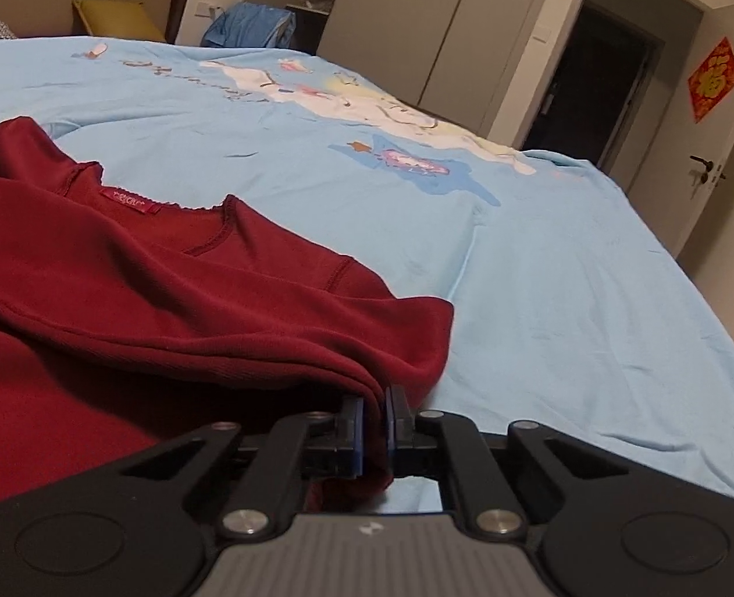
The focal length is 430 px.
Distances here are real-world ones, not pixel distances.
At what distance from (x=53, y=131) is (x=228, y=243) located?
0.305m

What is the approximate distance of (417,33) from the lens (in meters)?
2.382

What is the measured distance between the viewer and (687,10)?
184.6 cm

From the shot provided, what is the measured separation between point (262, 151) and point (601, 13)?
3963 mm

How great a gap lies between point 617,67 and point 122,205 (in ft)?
14.643

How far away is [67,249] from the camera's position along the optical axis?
0.196m

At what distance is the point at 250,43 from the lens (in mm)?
2230

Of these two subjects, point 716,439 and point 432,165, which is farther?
point 432,165

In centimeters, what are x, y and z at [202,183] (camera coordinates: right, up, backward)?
(-15.7, 10.8, -37.8)

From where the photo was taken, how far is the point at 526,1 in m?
2.079

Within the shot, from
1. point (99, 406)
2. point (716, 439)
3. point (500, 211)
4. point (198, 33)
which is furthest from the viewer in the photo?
point (198, 33)

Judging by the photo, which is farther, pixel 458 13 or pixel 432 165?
pixel 458 13

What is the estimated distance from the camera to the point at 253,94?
2.804ft

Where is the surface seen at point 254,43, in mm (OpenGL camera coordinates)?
(-692, 1546, -2228)

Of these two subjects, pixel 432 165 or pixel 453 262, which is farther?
pixel 432 165

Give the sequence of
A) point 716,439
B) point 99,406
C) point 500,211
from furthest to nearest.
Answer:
point 500,211 > point 716,439 > point 99,406

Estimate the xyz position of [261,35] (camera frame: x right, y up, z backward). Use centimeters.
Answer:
(-65.0, 159.5, -221.3)

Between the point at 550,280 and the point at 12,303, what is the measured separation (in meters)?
0.457

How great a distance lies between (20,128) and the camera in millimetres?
261

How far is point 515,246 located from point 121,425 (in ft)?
1.476

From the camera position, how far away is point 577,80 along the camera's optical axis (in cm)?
335.3

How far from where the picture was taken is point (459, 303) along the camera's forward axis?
336 mm

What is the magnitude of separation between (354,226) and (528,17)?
261.2 cm
